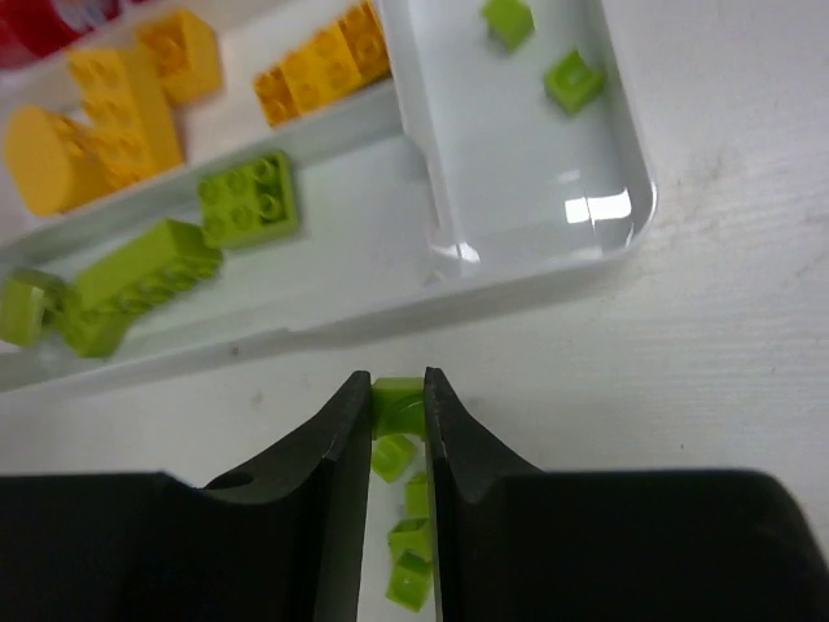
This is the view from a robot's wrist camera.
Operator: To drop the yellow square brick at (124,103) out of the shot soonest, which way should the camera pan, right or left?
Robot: Right
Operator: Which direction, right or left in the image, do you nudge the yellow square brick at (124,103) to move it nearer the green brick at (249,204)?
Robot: Right
